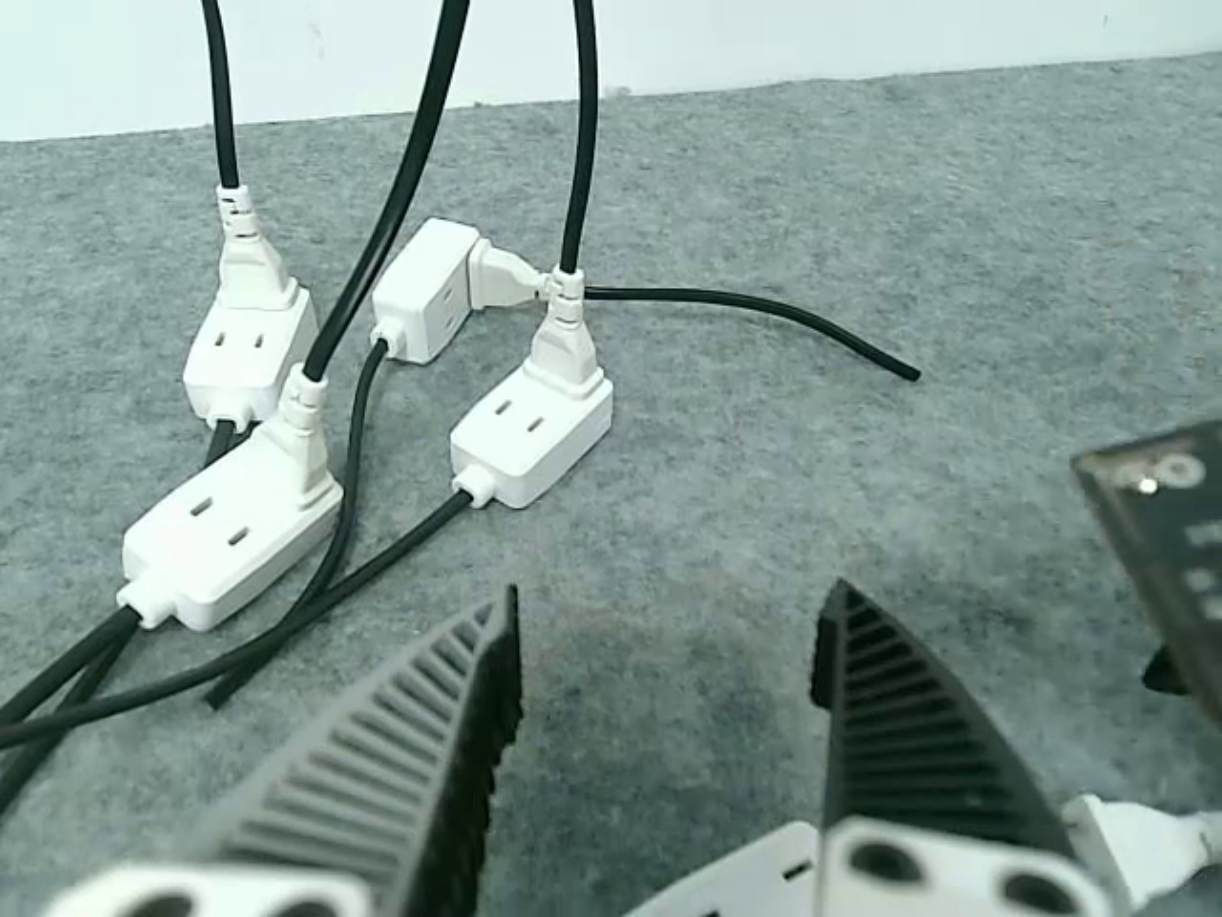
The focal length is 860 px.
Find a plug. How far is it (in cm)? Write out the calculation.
Position in the image: (205, 553)
Edge pixels: (201, 471), (292, 564)
Apparent size = √((292 - 201)² + (564 - 471)²) = 130 px
True size ≈ 2.9 cm
Distance = focal length · true size / apparent size = 860 · 2.9 / 130 = 19.2 cm
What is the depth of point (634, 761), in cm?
17.6
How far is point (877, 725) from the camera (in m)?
0.093
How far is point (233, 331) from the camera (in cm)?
23.0
